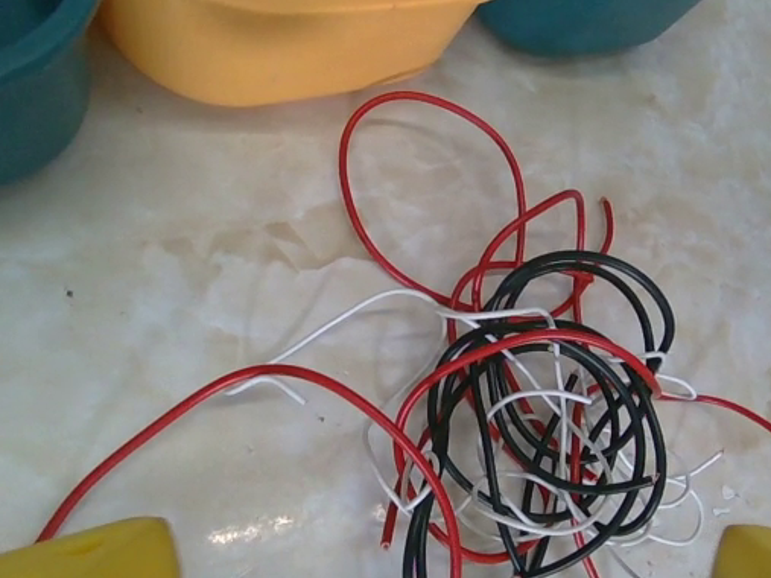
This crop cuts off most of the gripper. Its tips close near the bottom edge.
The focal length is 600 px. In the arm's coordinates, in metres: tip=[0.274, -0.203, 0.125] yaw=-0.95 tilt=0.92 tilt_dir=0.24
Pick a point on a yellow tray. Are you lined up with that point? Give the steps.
Yellow tray: pixel (300, 25)
Spot straight below the gripper: (287, 561)
Gap right in the picture ~ -0.026 m (as if seen from straight overhead; perspective puts the point's pixel right of the landing spot)
Gap up in the picture ~ 0.151 m
Picture right, in the arm's axes = (cos(yaw), sin(yaw)) = (cos(-0.95), sin(-0.95)) = (0.582, -0.813)
Picture up, in the arm's axes = (-sin(yaw), cos(yaw)) = (0.813, 0.582)
Move = gap right * picture right + gap up * picture up = -0.026 * (0.582, -0.813) + 0.151 * (0.813, 0.582) = (0.108, 0.109) m
New position = tip + move = (0.274, -0.203) + (0.108, 0.109) = (0.382, -0.094) m
Length of the move = sqrt(0.108**2 + 0.109**2) = 0.153 m
Lined up (within 0.02 m)? 0.153 >= 0.02, so no
